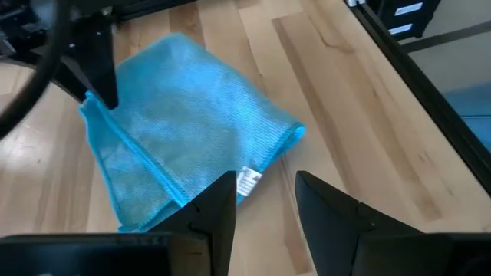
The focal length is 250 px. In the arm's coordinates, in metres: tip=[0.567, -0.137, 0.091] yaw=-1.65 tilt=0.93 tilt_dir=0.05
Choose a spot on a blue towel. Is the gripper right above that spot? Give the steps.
Blue towel: at (167, 161)
Going straight down, the gripper lands at: (281, 230)
Error right in the image ~ -0.095 m
Error up in the image ~ 0.059 m
Image right, in the arm's axes = (cos(yaw), sin(yaw)) = (cos(-1.65), sin(-1.65)) = (-0.079, -0.997)
Image up, in the arm's axes = (-sin(yaw), cos(yaw)) = (0.997, -0.079)
Move = error right * image right + error up * image up = -0.095 * (-0.079, -0.997) + 0.059 * (0.997, -0.079) = (0.066, 0.090) m
New position = tip + move = (0.567, -0.137) + (0.066, 0.090) = (0.633, -0.047) m
Distance to move = sqrt(0.066**2 + 0.090**2) = 0.112 m
Lined up (within 0.02 m)? 0.112 >= 0.02, so no
